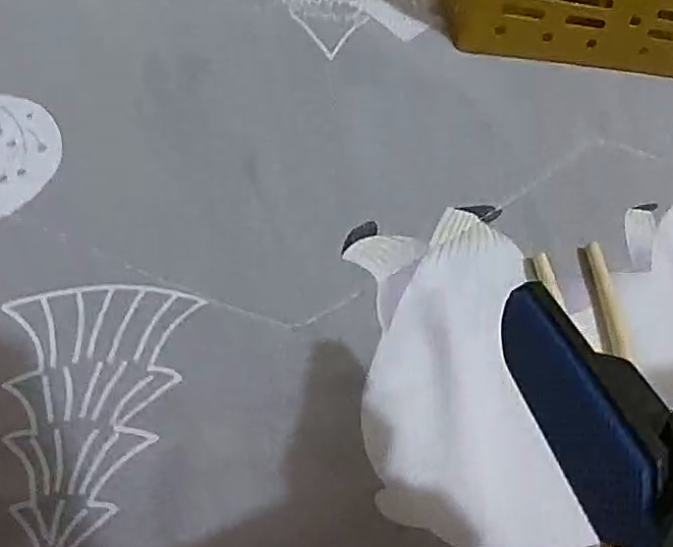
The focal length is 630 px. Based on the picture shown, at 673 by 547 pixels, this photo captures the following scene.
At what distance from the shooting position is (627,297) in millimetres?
190

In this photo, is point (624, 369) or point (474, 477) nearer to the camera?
point (624, 369)

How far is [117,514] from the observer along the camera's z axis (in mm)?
133

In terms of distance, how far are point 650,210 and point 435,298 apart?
0.096 m

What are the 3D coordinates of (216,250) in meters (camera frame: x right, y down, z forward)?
(-0.034, -0.006, 0.177)

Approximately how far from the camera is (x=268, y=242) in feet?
0.596

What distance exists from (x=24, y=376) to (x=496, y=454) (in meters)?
0.121

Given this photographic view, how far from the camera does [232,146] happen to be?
198 mm

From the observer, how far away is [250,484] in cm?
14.4

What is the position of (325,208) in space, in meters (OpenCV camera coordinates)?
(-0.003, -0.020, 0.192)

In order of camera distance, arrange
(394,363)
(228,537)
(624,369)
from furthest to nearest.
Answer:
(394,363)
(228,537)
(624,369)

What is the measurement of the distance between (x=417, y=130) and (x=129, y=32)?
4.55 inches

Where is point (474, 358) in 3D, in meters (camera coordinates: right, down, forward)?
(0.038, 0.024, 0.172)

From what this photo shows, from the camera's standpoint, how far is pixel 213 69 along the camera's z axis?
8.46 inches

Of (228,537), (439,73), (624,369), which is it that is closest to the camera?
(624,369)

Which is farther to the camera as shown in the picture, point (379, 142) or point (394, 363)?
point (379, 142)

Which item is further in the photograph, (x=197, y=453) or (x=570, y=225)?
(x=570, y=225)

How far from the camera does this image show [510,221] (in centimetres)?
20.1

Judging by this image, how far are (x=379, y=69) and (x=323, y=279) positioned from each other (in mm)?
95

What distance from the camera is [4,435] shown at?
5.36 inches

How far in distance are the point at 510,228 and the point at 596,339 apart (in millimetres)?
46

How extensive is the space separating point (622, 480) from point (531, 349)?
35 mm

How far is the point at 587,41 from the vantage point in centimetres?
24.6
